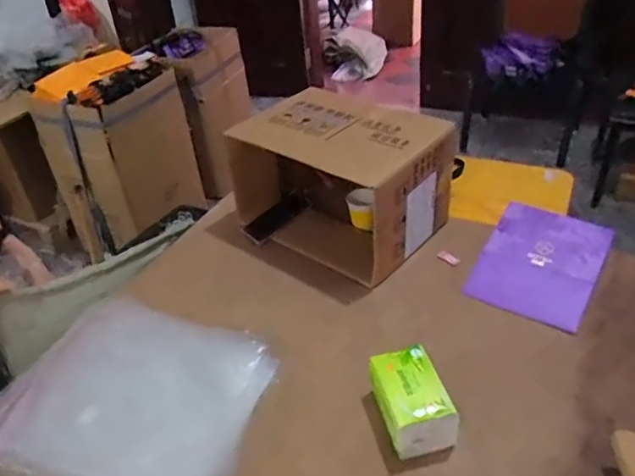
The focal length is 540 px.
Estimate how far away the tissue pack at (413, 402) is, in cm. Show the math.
Endpoints: (396, 350), (434, 452)
Actual size: about 16.1 cm
Size in the image = sqrt((434 - 396)^2 + (452 - 350)^2) = 109 px
Depth = focal length * actual size / size in the image = 540 * 16.1 / 109 = 79.8 cm
